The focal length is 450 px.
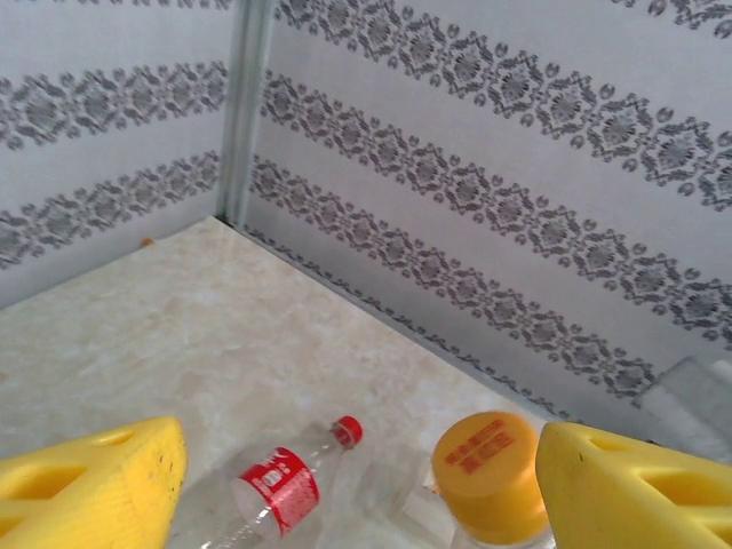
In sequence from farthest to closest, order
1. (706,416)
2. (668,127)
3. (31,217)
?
(31,217) → (668,127) → (706,416)

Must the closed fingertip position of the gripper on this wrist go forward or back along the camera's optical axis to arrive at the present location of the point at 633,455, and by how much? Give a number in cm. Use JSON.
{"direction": "back", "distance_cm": 2.0}

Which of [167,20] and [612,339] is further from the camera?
[612,339]

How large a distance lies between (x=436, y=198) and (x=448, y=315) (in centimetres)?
17.9

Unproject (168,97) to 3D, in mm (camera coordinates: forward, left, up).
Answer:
(572, 243, 231)

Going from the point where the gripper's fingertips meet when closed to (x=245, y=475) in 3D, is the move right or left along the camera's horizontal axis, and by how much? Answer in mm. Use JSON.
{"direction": "left", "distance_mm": 96}

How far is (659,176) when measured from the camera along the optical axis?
470 mm

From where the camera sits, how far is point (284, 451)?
0.395m

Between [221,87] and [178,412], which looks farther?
[221,87]

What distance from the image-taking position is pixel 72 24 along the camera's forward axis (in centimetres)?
43.1

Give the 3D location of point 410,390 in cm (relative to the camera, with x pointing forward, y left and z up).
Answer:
(56.3, -6.5, -14.0)

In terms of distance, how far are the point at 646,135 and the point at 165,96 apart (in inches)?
22.01

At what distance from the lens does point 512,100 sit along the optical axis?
506 mm

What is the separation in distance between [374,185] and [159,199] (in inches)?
12.22

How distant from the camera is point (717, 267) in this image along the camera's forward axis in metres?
0.480

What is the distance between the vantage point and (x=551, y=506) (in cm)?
8.9

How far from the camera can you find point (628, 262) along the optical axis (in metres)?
0.522

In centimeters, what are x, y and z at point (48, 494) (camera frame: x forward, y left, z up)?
(7.3, 5.1, -3.5)

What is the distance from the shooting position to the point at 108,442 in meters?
0.079

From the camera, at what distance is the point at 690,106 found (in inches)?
17.05

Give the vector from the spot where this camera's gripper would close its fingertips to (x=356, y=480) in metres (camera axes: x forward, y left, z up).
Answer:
(0.359, 0.003, -0.171)

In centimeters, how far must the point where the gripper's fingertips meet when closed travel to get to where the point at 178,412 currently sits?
42.1

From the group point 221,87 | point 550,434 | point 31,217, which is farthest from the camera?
point 221,87

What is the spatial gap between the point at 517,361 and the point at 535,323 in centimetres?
7.3

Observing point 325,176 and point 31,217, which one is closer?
point 31,217

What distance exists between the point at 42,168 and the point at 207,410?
313mm

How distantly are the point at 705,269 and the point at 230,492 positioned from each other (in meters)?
0.544
